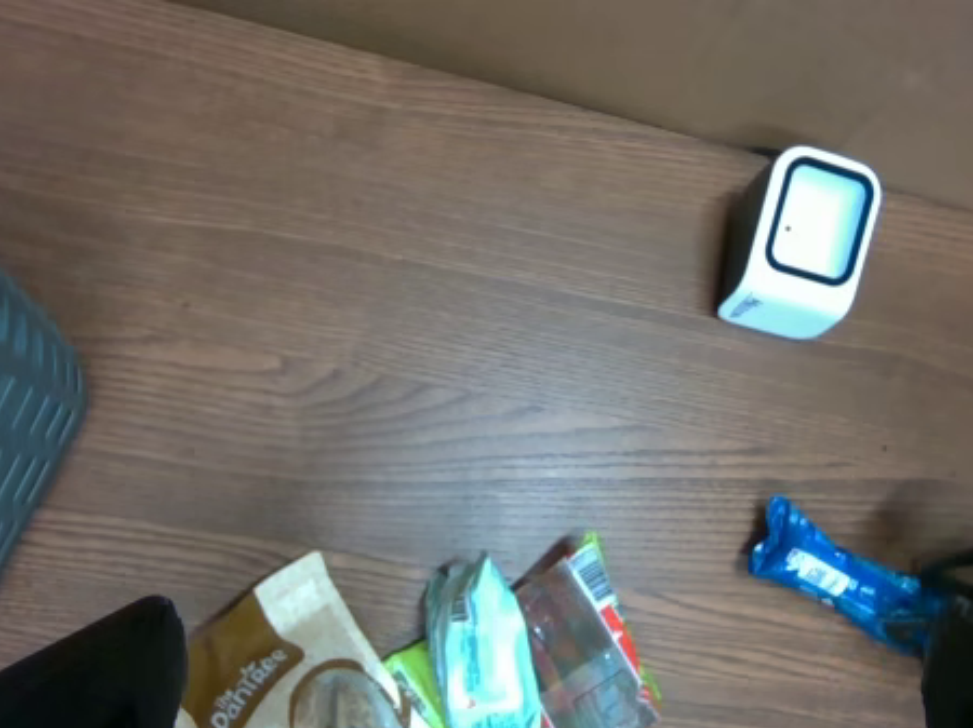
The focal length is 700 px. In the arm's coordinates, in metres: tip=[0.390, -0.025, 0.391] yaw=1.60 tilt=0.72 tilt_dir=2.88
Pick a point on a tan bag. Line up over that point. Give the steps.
Tan bag: at (292, 700)
Where the gripper would land: (395, 571)
Gap right in the image ~ -0.057 m
Gap up in the image ~ -0.072 m
Image right, in the arm's axes = (cos(yaw), sin(yaw)) = (cos(1.60), sin(1.60)) = (-0.029, 1.000)
Image up, in the arm's axes = (-sin(yaw), cos(yaw)) = (-1.000, -0.029)
Move = gap right * image right + gap up * image up = -0.057 * (-0.029, 1.000) + (-0.072) * (-1.000, -0.029) = (0.074, -0.055) m
Goal = tip + move = (0.390, -0.025) + (0.074, -0.055) = (0.464, -0.080) m
Distance to move = sqrt(0.074**2 + (-0.055)**2) = 0.092 m
Already lined up (within 0.02 m)? 0.092 >= 0.02, so no
